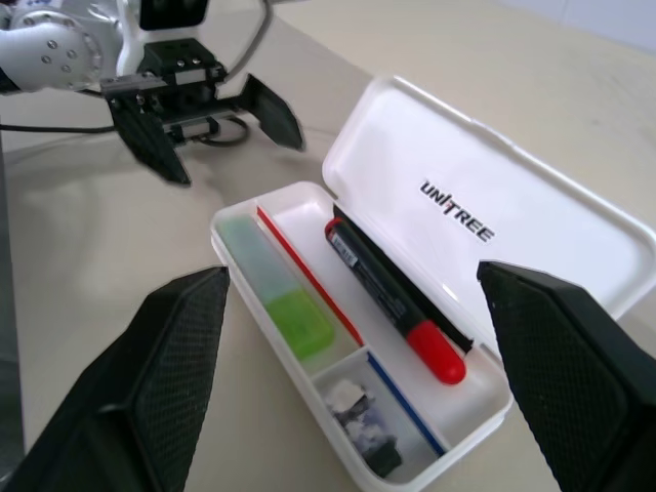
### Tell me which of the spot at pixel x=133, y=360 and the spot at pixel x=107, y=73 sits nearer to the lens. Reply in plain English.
The spot at pixel x=133, y=360 is closer.

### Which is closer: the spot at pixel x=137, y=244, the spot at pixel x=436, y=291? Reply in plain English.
Closer: the spot at pixel x=436, y=291

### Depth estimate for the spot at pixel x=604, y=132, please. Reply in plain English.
Maybe 15.2 inches.

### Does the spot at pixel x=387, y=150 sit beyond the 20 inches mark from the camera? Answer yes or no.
no

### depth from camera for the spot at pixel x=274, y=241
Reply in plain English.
It's about 10.8 inches away.

